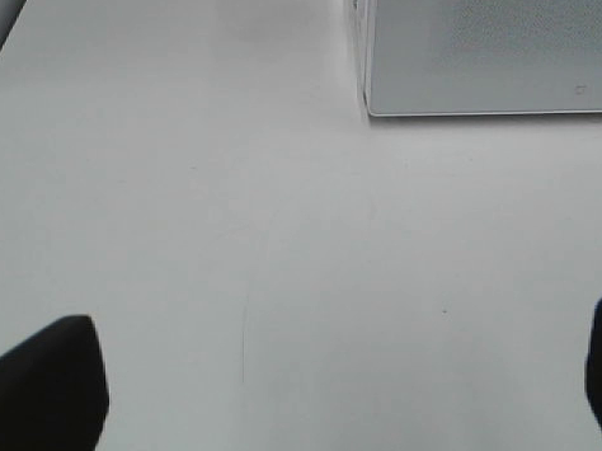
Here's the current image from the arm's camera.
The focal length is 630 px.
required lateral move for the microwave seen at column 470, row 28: right
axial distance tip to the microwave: 0.367 m
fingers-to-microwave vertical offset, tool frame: 0.042 m up
